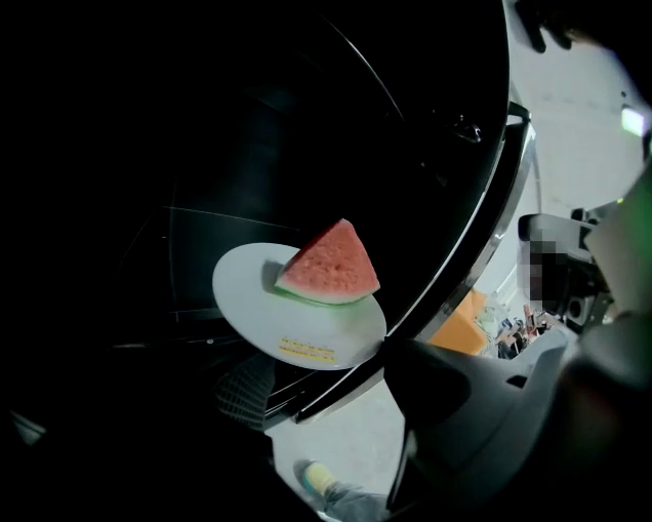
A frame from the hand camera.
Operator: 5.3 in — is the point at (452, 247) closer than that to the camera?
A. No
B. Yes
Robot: A
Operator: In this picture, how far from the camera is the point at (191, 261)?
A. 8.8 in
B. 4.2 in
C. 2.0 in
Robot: A
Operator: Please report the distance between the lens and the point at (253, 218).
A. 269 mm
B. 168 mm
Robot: A
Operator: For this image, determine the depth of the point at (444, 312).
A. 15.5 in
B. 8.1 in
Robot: B
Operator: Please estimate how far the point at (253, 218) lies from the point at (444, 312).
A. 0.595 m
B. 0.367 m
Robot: B
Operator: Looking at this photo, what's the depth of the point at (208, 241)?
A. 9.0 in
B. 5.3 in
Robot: A
